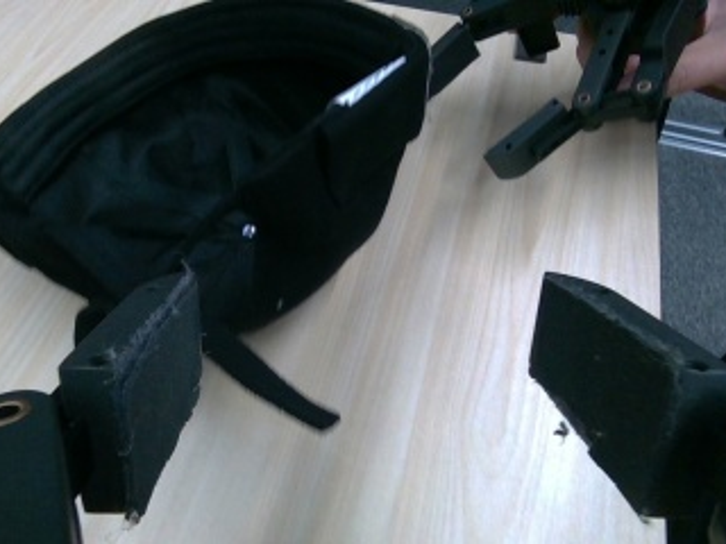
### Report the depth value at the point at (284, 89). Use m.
0.277

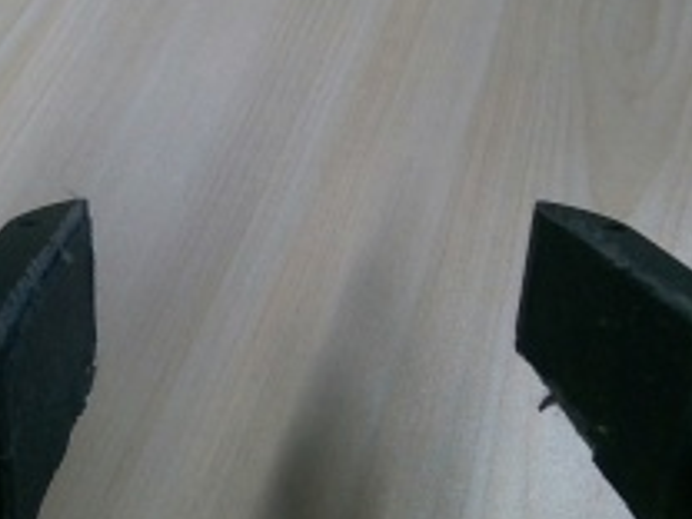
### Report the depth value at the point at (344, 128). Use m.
0.180

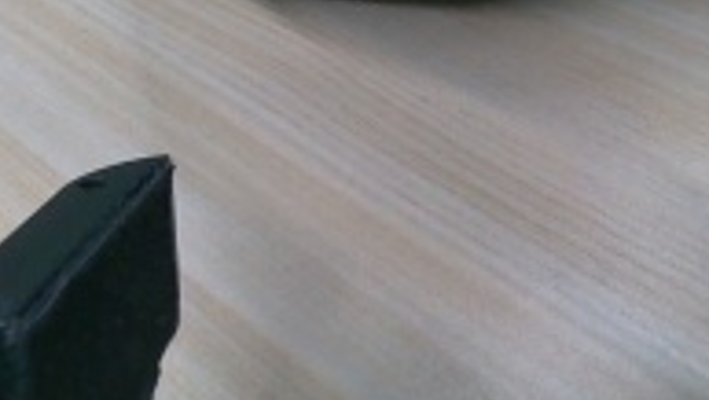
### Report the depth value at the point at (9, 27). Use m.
0.179

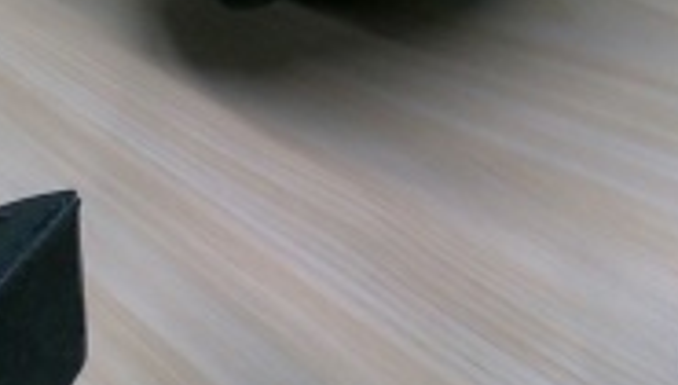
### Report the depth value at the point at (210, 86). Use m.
0.213

